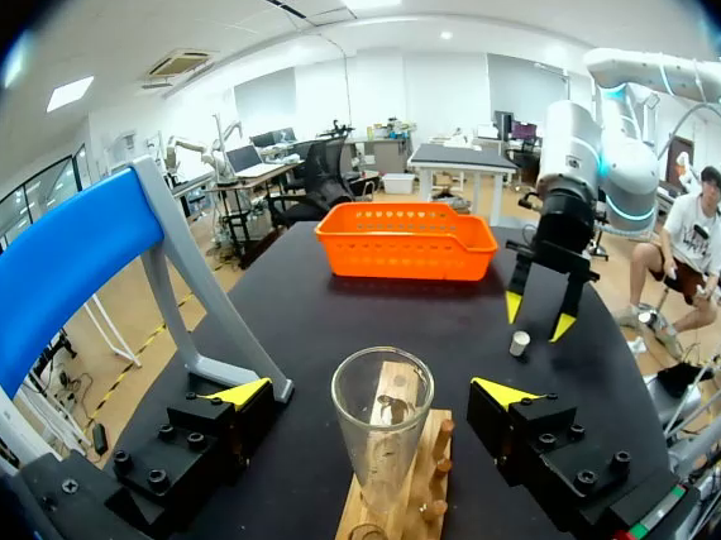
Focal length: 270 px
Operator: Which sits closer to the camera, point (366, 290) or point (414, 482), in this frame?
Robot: Closer: point (414, 482)
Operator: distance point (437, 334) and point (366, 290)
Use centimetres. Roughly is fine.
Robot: That's roughly 14 cm.
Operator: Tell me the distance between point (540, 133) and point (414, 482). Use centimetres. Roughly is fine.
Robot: The distance is about 545 cm.
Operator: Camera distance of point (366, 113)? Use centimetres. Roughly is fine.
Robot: Estimated at 444 cm.
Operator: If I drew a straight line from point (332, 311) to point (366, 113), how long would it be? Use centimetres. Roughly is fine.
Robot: Close to 505 cm.
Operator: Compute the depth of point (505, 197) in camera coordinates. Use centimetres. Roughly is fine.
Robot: Estimated at 322 cm.
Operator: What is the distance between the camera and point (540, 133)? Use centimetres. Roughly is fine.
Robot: 363 cm from the camera.
